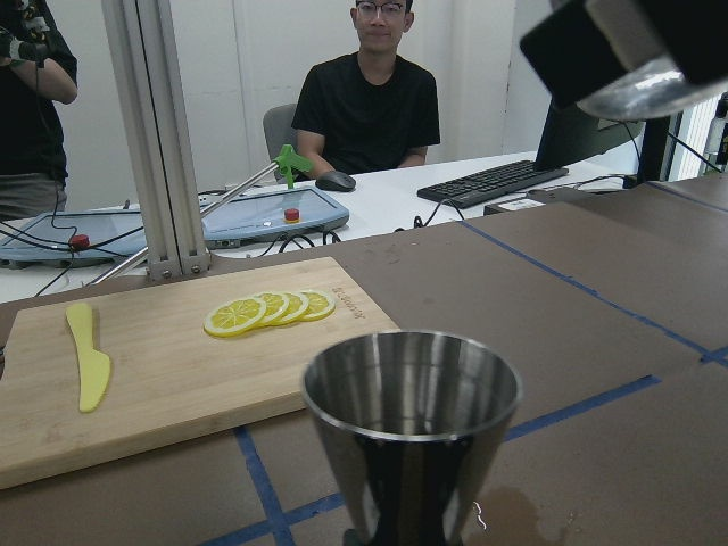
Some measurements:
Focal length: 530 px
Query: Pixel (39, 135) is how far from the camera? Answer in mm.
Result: 1372 millimeters
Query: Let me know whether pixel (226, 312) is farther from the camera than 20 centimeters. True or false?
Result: true
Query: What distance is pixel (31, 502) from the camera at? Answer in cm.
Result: 33.0 centimeters
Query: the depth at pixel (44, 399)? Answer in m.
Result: 0.392 meters
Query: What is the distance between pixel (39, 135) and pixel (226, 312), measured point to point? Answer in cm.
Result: 119.7 centimeters
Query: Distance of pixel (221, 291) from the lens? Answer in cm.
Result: 55.0 centimeters
